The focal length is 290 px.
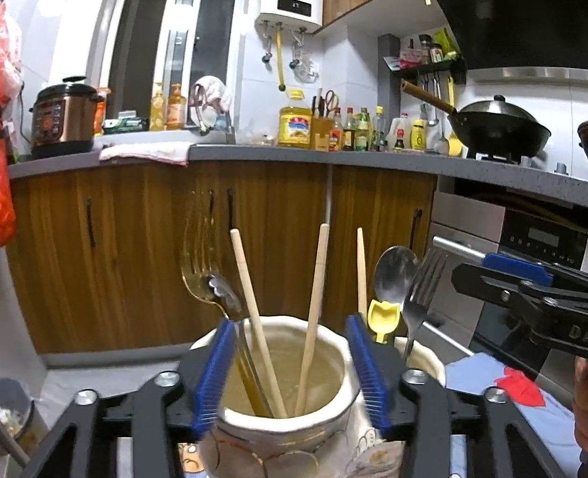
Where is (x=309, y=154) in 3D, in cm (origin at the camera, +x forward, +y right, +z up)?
(97.0, 5.3, 29.3)

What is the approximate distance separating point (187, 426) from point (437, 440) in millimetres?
63

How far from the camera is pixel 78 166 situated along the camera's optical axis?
658 mm

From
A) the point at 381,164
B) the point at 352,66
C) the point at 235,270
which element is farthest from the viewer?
the point at 352,66

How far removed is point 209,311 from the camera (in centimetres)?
99.1

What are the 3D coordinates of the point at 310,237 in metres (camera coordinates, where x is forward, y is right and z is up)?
(1.090, 0.063, 0.005)

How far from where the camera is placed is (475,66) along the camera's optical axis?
842 mm

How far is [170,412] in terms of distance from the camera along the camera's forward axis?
0.209ft

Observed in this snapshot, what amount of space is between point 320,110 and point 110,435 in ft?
4.902

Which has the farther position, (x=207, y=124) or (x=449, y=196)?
(x=207, y=124)

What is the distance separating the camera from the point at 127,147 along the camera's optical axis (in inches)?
28.22

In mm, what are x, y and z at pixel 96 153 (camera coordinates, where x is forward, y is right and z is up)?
(675, -575, 257)

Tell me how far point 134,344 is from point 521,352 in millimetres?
1184

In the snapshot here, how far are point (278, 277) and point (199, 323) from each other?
1.125 ft

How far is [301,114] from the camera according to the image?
131.6cm

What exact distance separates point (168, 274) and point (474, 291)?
91.6cm

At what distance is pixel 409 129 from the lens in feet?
4.070

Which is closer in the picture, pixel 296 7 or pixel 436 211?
pixel 436 211

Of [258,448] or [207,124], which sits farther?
[207,124]

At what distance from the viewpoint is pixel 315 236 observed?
1.098m

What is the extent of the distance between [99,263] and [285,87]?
4.070 feet

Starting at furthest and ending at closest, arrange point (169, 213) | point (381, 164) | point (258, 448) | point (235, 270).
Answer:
1. point (235, 270)
2. point (169, 213)
3. point (381, 164)
4. point (258, 448)

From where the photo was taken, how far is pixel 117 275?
810 mm
